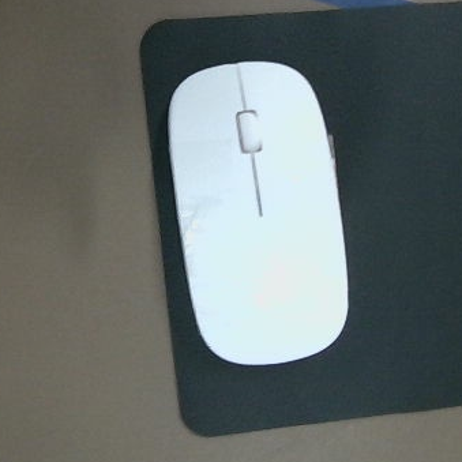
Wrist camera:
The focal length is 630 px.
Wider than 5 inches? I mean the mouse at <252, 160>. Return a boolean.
false
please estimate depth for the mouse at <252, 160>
roughly 23.3 centimetres
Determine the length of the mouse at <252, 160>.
roughly 11.3 centimetres
